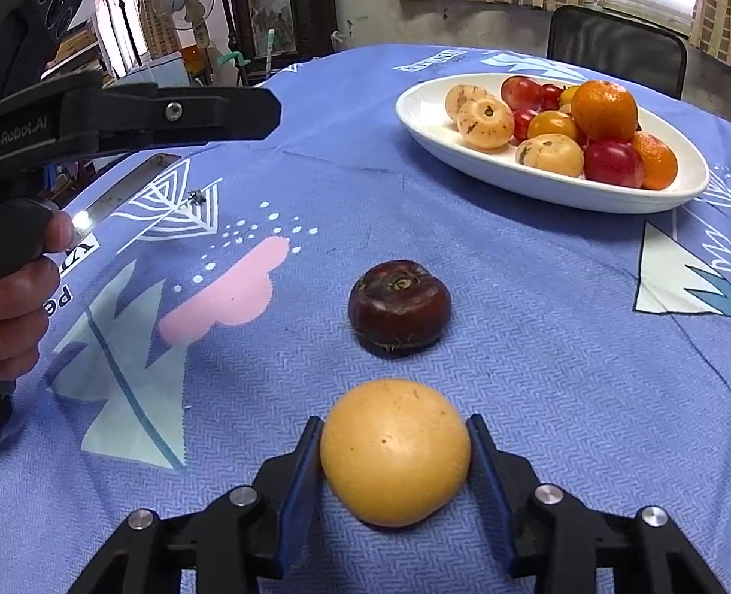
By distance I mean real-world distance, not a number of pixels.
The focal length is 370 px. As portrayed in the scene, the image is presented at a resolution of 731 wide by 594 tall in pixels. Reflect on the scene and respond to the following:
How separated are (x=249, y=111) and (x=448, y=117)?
240 millimetres

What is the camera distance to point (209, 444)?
0.128m

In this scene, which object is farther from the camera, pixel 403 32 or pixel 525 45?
pixel 403 32

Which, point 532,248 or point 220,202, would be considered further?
point 220,202

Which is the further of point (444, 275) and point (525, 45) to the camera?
point (525, 45)

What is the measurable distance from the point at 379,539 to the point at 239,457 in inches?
2.38

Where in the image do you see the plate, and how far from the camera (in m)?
(522,172), 0.171 m

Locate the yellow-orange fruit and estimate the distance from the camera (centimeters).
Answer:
[395,451], 9.3 centimeters

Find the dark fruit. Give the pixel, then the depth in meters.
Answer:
(400, 307), 0.137 meters

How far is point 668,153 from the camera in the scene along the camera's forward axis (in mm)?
170

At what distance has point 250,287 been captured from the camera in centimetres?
19.1

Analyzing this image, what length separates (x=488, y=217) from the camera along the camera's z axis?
0.197 m

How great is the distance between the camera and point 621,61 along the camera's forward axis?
0.707 metres

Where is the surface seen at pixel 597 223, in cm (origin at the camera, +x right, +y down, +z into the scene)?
(13.7, -4.7, 18.6)

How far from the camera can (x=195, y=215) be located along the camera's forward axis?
25.2 cm

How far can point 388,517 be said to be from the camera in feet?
0.299

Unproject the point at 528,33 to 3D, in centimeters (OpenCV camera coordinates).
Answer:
(55.6, -98.4, 98.9)

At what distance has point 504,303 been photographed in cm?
15.4

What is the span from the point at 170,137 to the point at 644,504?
0.640 ft

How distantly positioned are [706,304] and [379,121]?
298 millimetres
